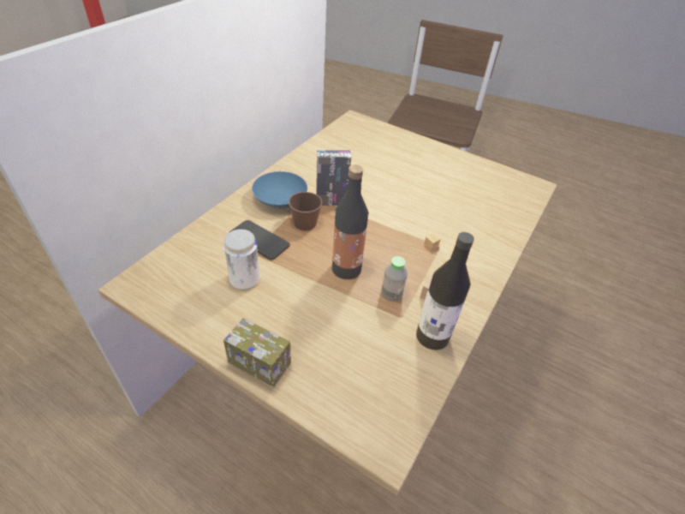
Operator: What's the distance from my viewpoint to the cube at 431,242? Tell me briefly.
Robot: 121 cm or so.
Operator: Find the distance between the phone at 265,240 and the camera. Answer in a sentence.
Robot: It's roughly 120 cm from the lens.
Operator: Would you say the bottle at 350,229 sits under 40 cm away from the camera?
Robot: No.
Operator: pixel 61,511 vs pixel 92,235, which is further away
Tell me briefly.
Robot: Farther: pixel 61,511
Operator: Please report the distance between the lens and pixel 232,278. Tell me briefly.
Robot: Around 107 cm.
Operator: What's the as-the-crow-flies distance from the phone at 265,240 to pixel 396,265? Tell me briefly.
Robot: roughly 38 cm
Operator: Is pixel 297,213 nearer than 70 cm to the camera or not?
Robot: No.
Operator: I want to know how far the cup at 305,205 is from the camera. Tell me briefly.
Robot: 127 cm from the camera.
